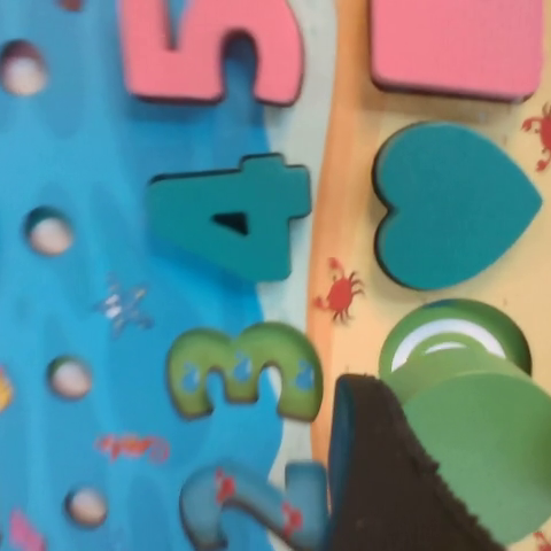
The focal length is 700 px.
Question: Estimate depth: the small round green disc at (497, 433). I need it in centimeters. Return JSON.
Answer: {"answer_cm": 12}

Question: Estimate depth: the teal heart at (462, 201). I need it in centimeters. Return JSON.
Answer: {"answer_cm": 15}

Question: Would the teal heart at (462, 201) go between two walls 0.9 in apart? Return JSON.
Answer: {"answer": false}

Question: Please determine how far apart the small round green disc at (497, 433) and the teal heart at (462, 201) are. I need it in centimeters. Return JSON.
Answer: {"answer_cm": 6}

